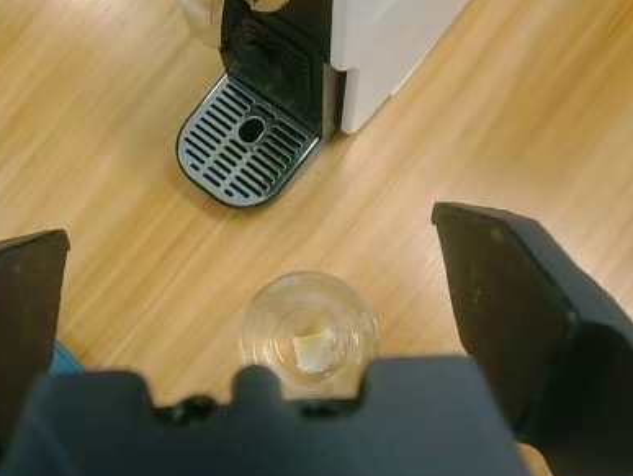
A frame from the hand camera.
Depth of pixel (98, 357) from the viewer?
About 32.4 cm
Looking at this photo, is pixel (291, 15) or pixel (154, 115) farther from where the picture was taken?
Pixel (154, 115)
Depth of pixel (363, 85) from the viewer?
About 29.4 cm
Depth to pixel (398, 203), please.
About 34.9 cm
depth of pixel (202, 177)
About 32.6 cm
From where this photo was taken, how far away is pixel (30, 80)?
About 37.0 cm
